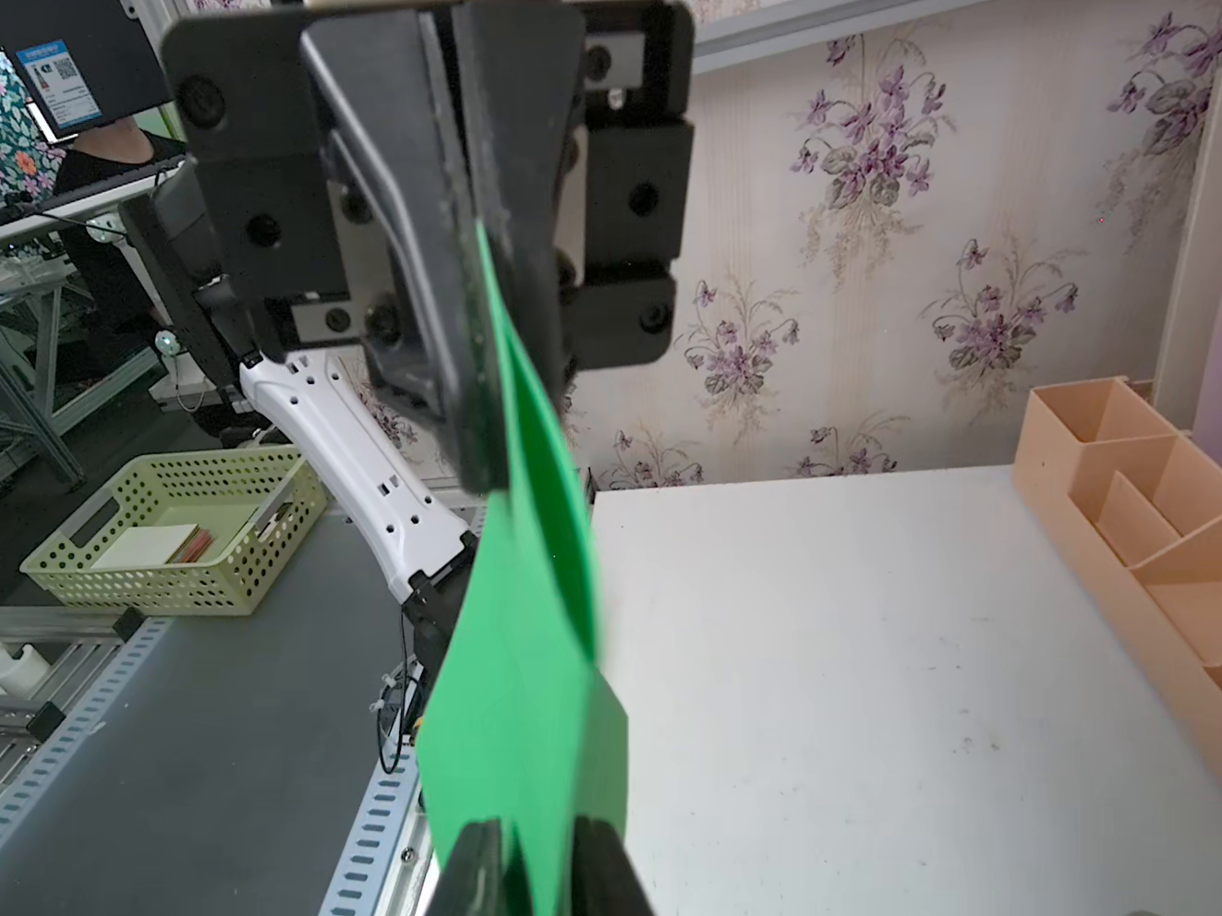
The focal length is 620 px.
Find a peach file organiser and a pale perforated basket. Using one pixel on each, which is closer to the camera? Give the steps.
Peach file organiser: pixel (1186, 597), depth: about 43.3 cm
Pale perforated basket: pixel (232, 477), depth: about 84.2 cm
Compare the depths: 43.3 < 84.2
Closer: peach file organiser
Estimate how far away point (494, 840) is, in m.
0.088
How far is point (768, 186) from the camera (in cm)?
56.2
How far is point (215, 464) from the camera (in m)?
0.840
